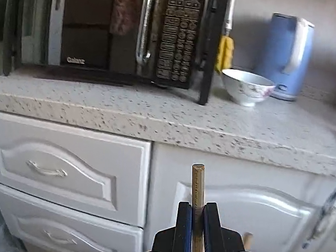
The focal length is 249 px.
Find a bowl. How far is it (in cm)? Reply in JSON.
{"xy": [247, 86], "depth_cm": 49.9}
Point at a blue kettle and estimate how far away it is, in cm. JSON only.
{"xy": [287, 58], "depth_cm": 59.4}
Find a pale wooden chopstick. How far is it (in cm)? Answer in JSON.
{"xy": [198, 182], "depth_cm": 13.4}
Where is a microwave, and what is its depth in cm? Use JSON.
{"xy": [114, 21], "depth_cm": 42.4}
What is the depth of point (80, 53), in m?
0.47
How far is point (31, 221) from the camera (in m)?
0.56
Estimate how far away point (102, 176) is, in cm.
47.5
